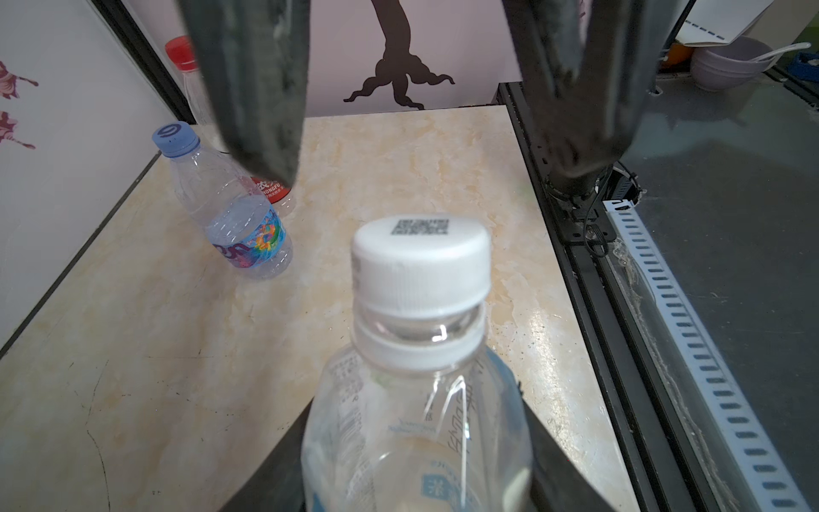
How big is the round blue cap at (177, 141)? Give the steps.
Actual size ≈ 3.1 cm
Endpoints: (165, 125), (187, 154)
Size in the image = √((187 - 165)² + (154 - 125)²) = 36 px
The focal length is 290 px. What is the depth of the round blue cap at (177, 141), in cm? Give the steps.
Depth = focal length · actual size / size in the image = 290 · 3.1 / 36 = 25.0 cm
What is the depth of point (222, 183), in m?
0.29
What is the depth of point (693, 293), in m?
0.34
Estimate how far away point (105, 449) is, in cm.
28.8
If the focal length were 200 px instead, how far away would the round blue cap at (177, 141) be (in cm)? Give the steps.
Depth = focal length · actual size / size in the image = 200 · 3.1 / 36 = 17.2 cm
